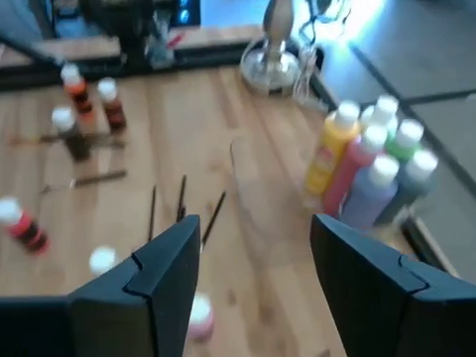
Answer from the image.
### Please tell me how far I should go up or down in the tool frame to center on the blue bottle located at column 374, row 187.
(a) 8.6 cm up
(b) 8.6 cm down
b

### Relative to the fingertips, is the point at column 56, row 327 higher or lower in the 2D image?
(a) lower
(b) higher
a

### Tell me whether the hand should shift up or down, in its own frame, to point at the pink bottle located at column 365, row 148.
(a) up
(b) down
b

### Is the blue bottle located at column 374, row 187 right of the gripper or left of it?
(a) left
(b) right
b

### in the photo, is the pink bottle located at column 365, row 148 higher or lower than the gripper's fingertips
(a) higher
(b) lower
a

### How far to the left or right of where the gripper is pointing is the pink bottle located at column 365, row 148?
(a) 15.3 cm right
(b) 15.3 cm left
a

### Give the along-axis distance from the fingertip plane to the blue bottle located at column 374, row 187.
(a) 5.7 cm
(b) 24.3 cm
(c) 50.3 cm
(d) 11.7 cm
b

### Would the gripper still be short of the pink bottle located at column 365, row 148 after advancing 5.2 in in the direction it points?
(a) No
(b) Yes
b

